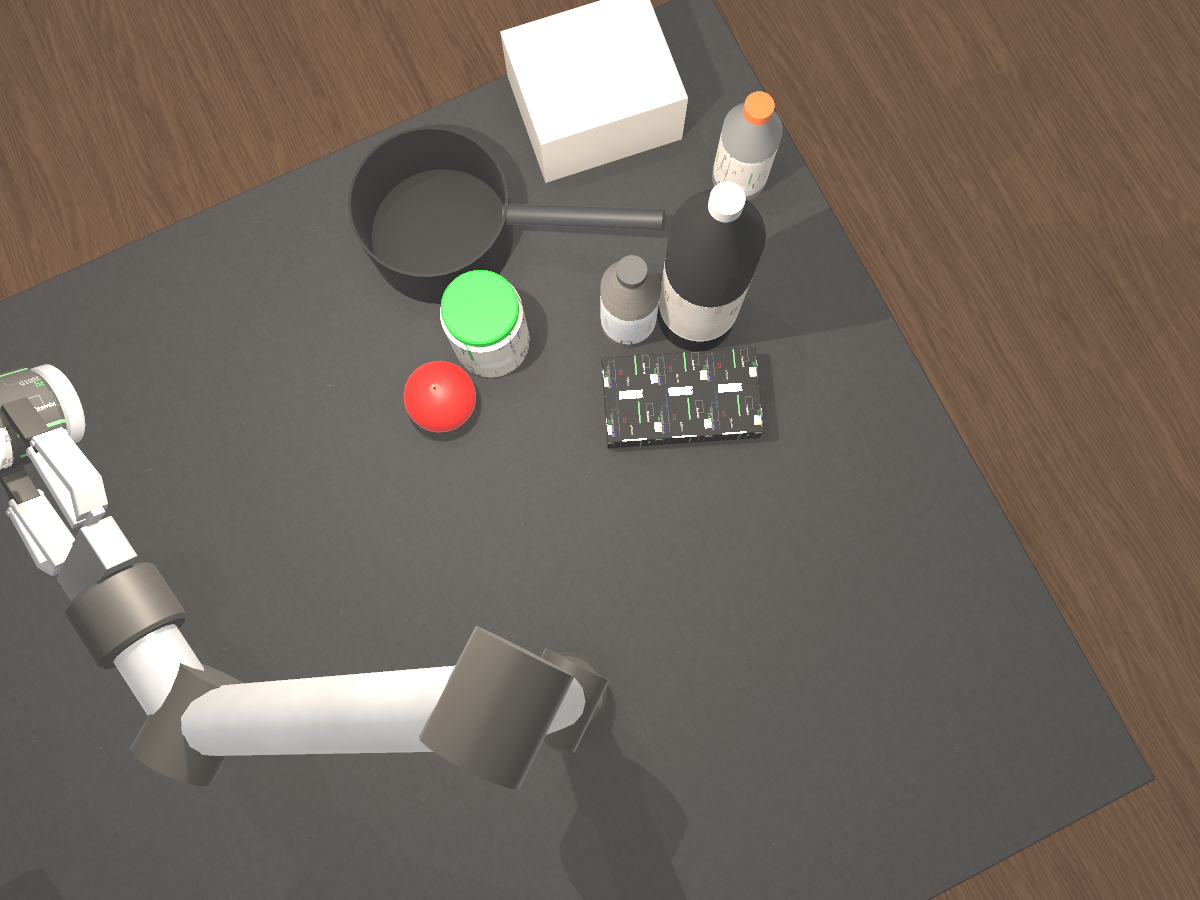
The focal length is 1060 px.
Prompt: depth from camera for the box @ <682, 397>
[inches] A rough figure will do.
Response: ~45 in

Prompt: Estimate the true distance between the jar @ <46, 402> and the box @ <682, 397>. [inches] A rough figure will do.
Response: ~24 in

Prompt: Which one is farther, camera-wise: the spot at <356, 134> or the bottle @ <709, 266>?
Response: the spot at <356, 134>

